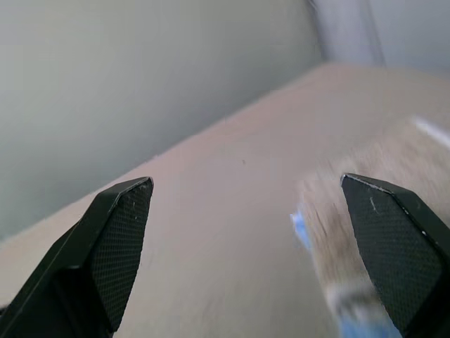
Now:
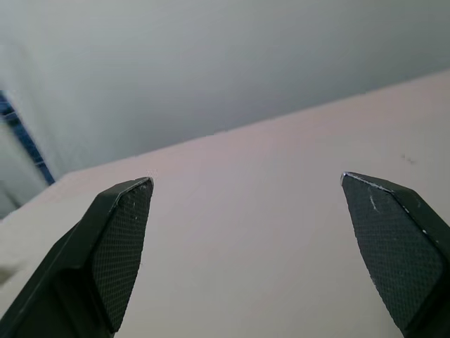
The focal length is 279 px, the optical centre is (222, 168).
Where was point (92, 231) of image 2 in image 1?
on the gripper
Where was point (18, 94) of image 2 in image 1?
out of view
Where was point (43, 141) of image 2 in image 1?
out of view
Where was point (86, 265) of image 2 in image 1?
on the gripper
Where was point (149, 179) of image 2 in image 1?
on the gripper
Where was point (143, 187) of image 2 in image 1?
on the gripper
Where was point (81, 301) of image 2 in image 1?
on the gripper
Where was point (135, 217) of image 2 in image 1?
on the gripper
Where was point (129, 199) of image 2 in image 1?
on the gripper
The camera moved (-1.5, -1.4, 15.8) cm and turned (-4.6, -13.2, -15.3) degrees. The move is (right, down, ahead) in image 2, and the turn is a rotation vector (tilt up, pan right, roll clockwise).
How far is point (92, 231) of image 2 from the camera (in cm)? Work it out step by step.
In image 1: it moves with the camera, so can't triangulate
Estimated depth ≈ 6.3 cm
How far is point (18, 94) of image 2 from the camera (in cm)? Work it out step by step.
In image 1: out of view, so can't triangulate
Estimated depth ≈ 99.2 cm
